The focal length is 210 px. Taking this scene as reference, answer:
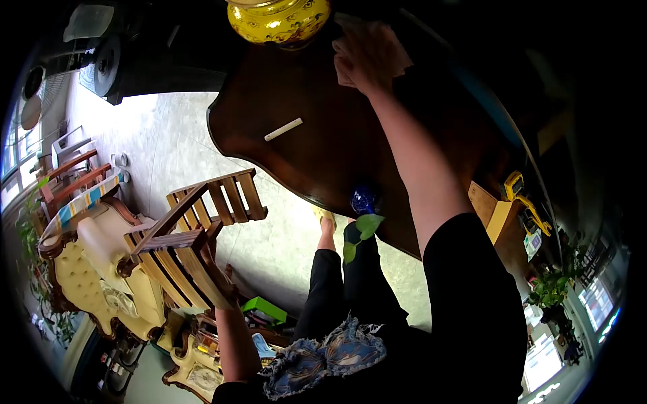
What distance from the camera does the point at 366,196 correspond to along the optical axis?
19.26 inches

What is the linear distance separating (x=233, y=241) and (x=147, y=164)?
835 mm

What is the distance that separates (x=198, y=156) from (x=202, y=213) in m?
0.787

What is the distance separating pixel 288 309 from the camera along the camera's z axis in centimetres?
151.6

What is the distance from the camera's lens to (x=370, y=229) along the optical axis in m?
0.319

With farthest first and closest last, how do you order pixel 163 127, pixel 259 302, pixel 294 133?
pixel 259 302 > pixel 163 127 > pixel 294 133

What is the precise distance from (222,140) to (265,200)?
2.227 feet

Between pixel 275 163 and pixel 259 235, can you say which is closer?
pixel 275 163

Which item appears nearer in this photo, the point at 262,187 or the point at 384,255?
the point at 262,187

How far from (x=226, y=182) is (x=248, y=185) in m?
0.050

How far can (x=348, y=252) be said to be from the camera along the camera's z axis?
385 mm

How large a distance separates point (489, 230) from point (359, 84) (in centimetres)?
49.0

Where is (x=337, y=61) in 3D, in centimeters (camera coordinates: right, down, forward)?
(3.9, -30.9, 38.4)

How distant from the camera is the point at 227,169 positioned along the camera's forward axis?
1084 mm

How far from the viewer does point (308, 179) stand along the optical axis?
0.525m

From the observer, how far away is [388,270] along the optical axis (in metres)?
1.342

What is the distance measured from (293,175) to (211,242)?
0.261 metres

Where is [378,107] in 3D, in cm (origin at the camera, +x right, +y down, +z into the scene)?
(11.0, -17.6, 35.4)

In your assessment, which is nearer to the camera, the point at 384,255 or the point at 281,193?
the point at 281,193

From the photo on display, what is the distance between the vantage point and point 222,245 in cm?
130.2

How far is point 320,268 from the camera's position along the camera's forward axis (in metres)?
0.822

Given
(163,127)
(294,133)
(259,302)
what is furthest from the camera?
(259,302)

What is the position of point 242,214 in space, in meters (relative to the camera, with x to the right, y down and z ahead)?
(-0.170, 0.031, 0.436)
